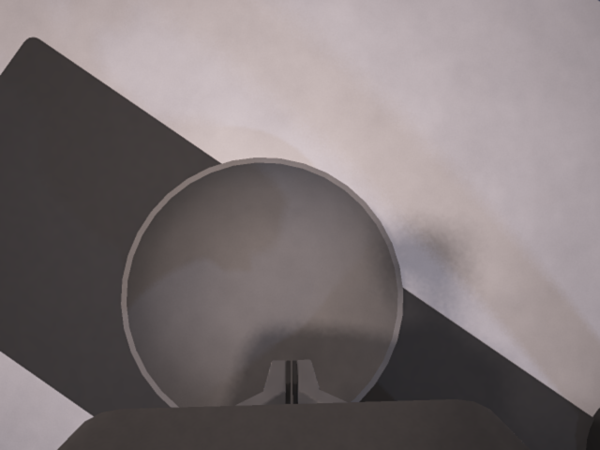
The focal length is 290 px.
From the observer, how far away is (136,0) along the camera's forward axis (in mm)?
217

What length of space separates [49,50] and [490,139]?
33.6 cm

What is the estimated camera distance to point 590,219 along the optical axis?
0.702 feet

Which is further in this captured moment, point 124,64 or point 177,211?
point 124,64

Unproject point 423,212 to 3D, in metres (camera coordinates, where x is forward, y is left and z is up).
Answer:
(0.214, -0.092, 0.009)

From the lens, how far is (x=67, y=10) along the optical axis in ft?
0.711

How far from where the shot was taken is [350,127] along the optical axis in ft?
0.706

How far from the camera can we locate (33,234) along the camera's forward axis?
21.2 centimetres

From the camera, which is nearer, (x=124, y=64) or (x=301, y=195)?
(x=301, y=195)

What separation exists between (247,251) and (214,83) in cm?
12.8

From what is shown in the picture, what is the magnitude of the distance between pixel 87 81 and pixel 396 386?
32.0 centimetres

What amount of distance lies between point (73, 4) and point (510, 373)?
424 mm

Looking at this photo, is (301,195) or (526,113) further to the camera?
(526,113)

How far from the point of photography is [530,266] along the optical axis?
0.699ft

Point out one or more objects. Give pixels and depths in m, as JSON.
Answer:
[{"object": "bowl", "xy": [261, 285], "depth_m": 0.207}]

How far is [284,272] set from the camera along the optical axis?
0.680 feet

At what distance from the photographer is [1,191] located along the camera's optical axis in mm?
212

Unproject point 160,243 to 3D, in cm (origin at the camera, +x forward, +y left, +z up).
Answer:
(17.8, 8.6, -1.1)
